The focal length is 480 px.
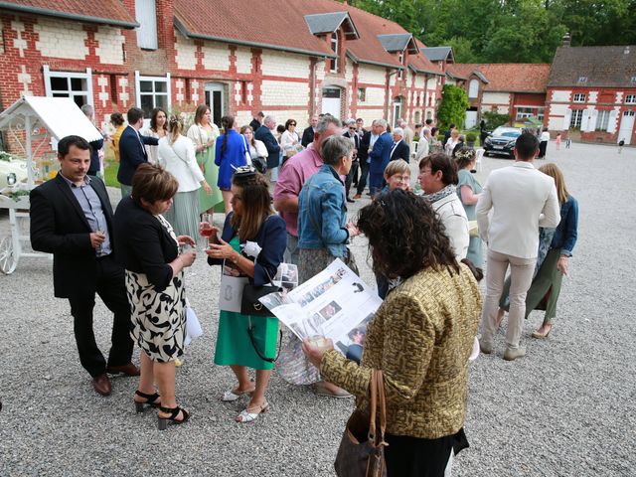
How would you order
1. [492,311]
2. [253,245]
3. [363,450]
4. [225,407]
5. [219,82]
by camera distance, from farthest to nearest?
[219,82], [492,311], [225,407], [253,245], [363,450]

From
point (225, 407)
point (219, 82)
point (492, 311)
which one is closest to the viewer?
point (225, 407)

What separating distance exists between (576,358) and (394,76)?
29.0m

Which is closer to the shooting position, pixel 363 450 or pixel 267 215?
pixel 363 450

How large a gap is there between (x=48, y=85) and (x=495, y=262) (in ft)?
38.1

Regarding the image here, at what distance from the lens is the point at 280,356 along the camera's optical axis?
3943 millimetres

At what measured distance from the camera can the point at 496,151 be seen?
944 inches

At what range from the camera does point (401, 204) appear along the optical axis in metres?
1.74

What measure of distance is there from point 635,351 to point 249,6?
20127 millimetres

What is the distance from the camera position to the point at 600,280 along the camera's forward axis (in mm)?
6758

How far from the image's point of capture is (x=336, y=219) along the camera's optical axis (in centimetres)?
345

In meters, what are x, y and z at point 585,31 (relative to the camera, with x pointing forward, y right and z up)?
(56.00, 31.42, 24.31)

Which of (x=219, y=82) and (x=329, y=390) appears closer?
(x=329, y=390)

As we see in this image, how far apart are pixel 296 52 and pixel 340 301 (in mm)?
19759

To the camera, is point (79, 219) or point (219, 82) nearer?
point (79, 219)

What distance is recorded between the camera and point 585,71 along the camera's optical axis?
43844 millimetres

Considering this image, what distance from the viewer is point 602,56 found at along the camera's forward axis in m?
43.9

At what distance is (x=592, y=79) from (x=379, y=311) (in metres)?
50.5

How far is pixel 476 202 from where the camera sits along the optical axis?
16.0 feet

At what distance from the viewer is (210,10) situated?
1747 cm

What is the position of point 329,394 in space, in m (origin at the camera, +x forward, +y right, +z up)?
(3.81, 0.09, -1.24)

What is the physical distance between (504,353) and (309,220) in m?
2.39

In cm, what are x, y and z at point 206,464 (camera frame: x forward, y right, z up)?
(299, -70, -142)
